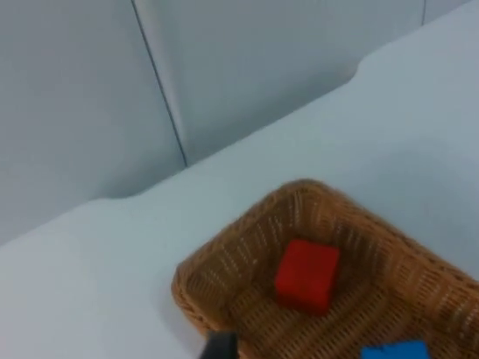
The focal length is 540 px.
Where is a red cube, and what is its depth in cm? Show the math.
Location: (306, 276)
Edges: (297, 309), (314, 242)
Apparent span = √((314 - 297)² + (309 - 242)²) = 69 px
True span ≈ 6.6 cm
Distance = focal length · true span / apparent span = 540 · 6.6 / 69 = 51.7 cm
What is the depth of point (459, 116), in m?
0.662
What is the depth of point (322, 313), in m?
0.506
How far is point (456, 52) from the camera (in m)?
0.737
